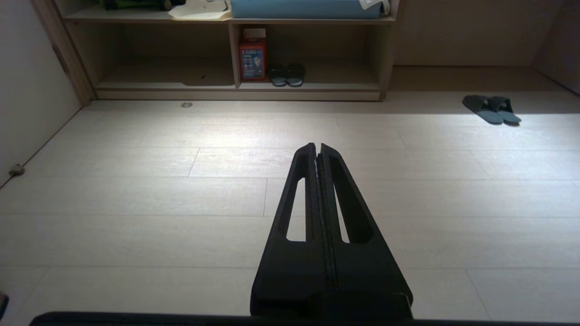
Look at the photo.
From the lens, the surface at (230, 104) is about 162.3 cm away.
From the lens, the surface at (25, 102) is about 124.5 cm away.
From the lens, the surface at (223, 289) is about 80.6 cm away.
From the lens, the surface at (2, 49) is about 115.0 cm away.
From the lens, the surface at (110, 259) is about 87.9 cm away.
